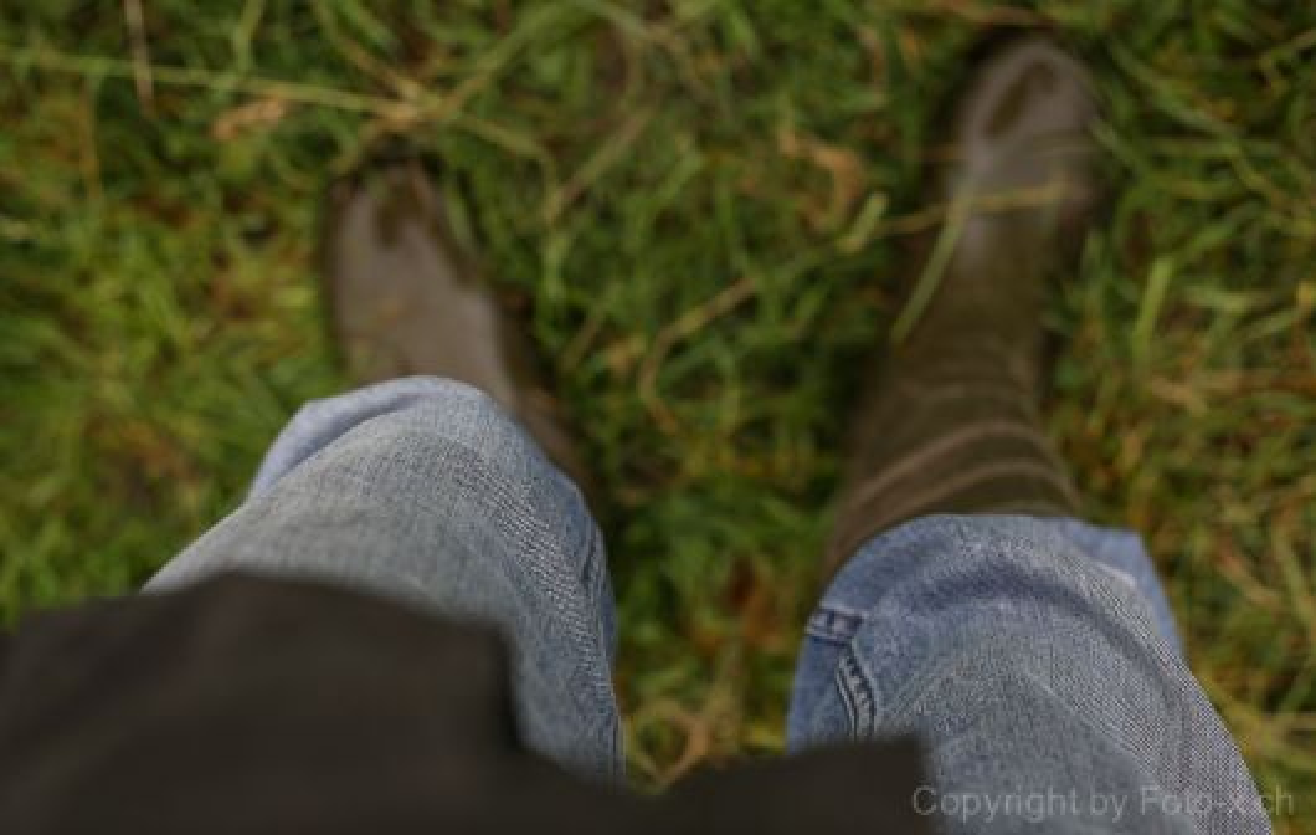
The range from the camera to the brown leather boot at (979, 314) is 93.0 cm.
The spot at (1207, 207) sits 92.4 cm from the camera.
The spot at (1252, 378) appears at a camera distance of 93.5 cm.
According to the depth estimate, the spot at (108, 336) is 95.9 cm from the camera.
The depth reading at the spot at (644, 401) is 94.0 cm.
